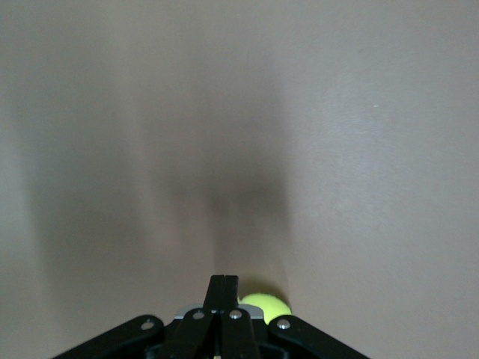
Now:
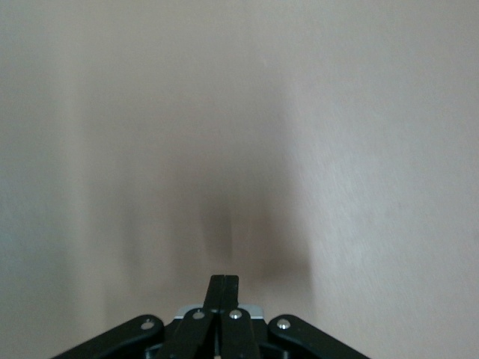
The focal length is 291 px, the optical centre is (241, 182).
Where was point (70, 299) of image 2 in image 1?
[103, 132]
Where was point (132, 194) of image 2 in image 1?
[135, 56]
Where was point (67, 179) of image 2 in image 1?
[92, 51]
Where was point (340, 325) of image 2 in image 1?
[273, 126]
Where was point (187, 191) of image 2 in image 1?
[170, 49]
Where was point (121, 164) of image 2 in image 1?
[126, 36]
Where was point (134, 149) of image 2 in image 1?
[133, 24]
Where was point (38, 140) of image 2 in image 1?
[69, 26]
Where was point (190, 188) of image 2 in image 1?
[172, 46]
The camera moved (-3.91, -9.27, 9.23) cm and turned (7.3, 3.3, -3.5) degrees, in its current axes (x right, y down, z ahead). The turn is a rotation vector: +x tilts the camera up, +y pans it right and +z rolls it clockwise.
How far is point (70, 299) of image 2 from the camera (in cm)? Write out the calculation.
Same point in image 1: (103, 132)
Lens distortion: small
With the camera's turn undone = (103, 132) rotated by (-7.3, -3.3, 3.5) degrees = (87, 160)
Disparity in y = 160 − 299 = -139 px
Pixels from centre = 160 − 182 = -22 px
Depth = (focal length × move down − pixels from centre × move ahead) ÷ disparity = (291 × (-9.27) − (-22) × 9.23) ÷ (-139) = (-2697.57 − (-203.06)) ÷ (-139) = -2494.51 ÷ (-139) = 17.9 cm
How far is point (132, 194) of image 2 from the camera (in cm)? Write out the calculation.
Same point in image 1: (135, 56)
Lens distortion: small
With the camera's turn undone = (135, 56) rotated by (-7.3, -3.3, 3.5) degrees = (128, 89)
Disparity in y = 89 − 194 = -105 px
Pixels from centre = 89 − 182 = -93 px
Depth = (focal length × move down − pixels from centre × move ahead) ÷ disparity = (291 × (-9.27) − (-93) × 9.23) ÷ (-105) = (-2697.57 − (-858.39)) ÷ (-105) = -1839.18 ÷ (-105) = 17.5 cm
